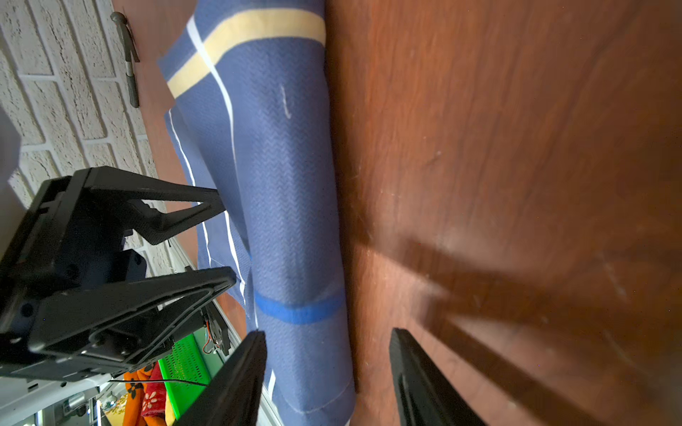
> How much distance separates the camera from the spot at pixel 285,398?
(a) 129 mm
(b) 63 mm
a
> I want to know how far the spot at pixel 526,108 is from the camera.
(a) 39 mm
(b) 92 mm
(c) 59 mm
c
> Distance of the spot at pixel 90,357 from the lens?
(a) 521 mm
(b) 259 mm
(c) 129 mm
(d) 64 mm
c
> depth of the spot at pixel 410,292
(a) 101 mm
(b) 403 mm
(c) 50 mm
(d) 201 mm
a
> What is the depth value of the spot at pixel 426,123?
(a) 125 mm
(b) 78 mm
b
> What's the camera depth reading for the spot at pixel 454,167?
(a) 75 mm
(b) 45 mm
a
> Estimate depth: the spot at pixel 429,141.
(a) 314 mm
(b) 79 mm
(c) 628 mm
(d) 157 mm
b
